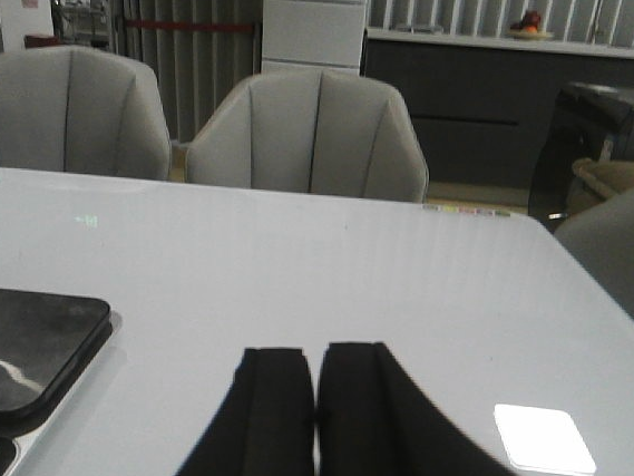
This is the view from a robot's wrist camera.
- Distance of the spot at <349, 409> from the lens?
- 3.9 inches.
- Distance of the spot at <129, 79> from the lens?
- 44.6 inches.
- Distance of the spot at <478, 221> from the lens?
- 33.2 inches.
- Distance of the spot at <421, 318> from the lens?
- 22.1 inches.
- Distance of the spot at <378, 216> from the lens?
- 32.4 inches.
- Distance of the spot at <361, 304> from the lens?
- 22.6 inches.
